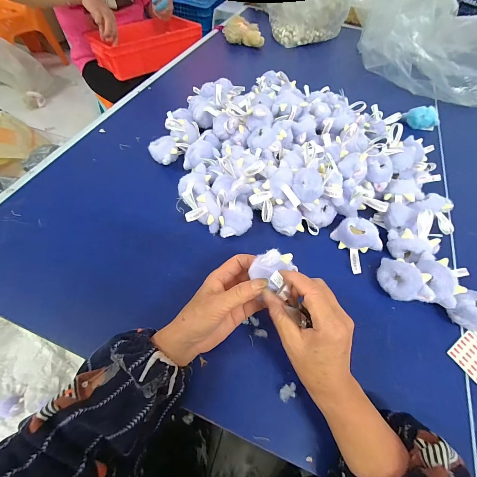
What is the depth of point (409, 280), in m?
0.33
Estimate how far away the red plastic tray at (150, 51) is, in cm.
93.2
